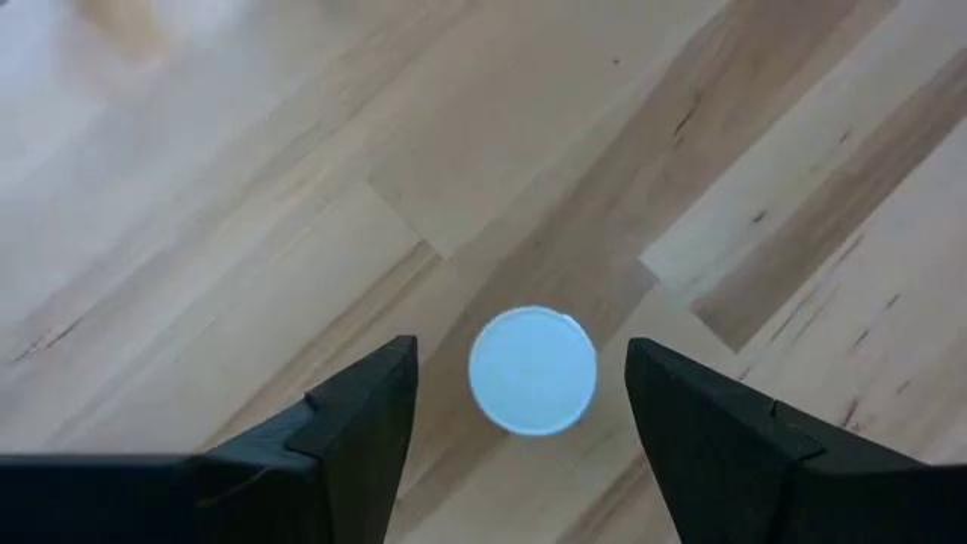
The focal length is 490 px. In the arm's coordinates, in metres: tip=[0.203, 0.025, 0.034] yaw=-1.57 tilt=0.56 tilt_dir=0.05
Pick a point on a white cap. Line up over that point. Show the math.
White cap: at (532, 354)
Going straight down, the gripper lands at: (531, 361)
Offset right in the image ≈ 0.000 m
Offset up in the image ≈ 0.001 m
Image right, in the arm's axes = (cos(yaw), sin(yaw)) = (cos(-1.57), sin(-1.57)) = (0.001, -1.000)
Image up, in the arm's axes = (-sin(yaw), cos(yaw)) = (1.000, 0.001)
Move = offset right × image right + offset up × image up = 0.000 × (0.001, -1.000) + 0.001 × (1.000, 0.001) = (0.001, 0.000) m
Target = tip + move = (0.203, 0.025) + (0.001, 0.000) = (0.204, 0.025) m
Length of the move = √(0.001² + 0.000²) = 0.001 m
Lined up to begin with (within 0.02 m)? 0.001 < 0.02, so yes
